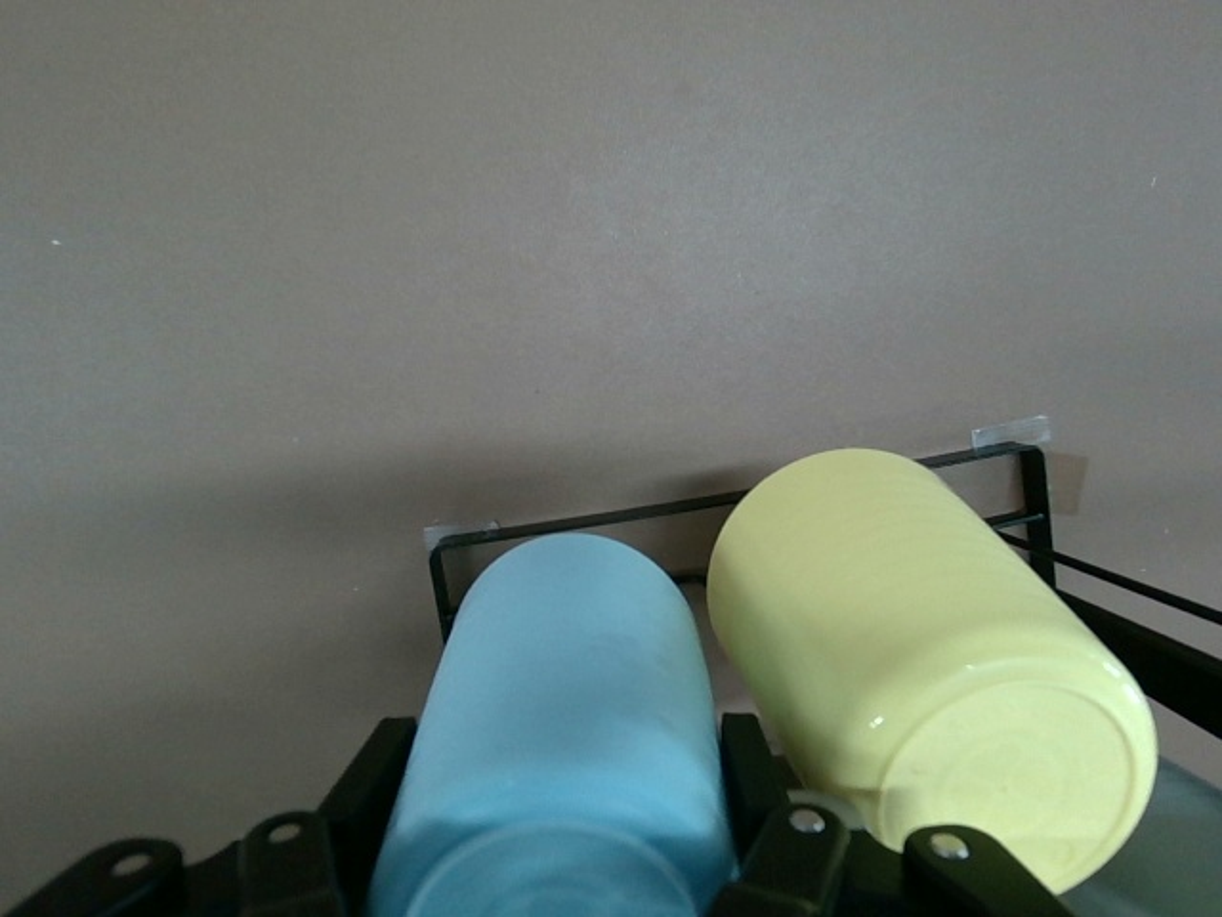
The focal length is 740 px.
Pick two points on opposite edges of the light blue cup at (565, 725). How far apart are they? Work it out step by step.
Real size ≈ 5.3 cm
Opposite edges: (421, 725), (715, 725)
Size in pixels = 715 − 421 = 294 px
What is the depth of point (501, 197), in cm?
25.9
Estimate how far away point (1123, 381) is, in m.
0.288
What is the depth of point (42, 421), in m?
0.258
